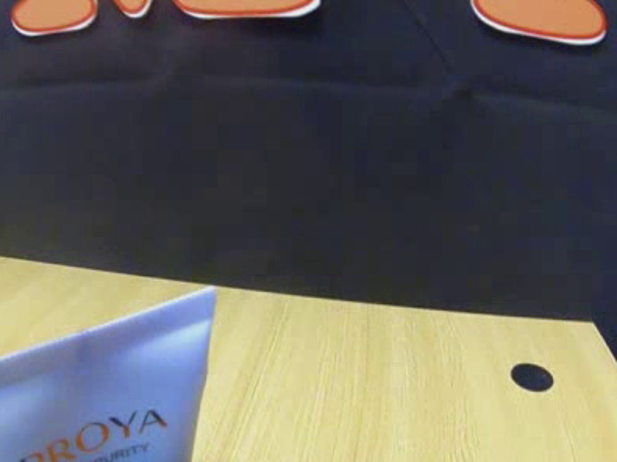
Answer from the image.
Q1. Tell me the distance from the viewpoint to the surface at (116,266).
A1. Roughly 66.3 cm.

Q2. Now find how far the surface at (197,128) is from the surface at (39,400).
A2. 50.4 cm or so.

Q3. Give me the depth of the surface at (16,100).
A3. I'd estimate 54.1 cm.

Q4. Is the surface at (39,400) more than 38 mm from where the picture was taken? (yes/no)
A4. Yes

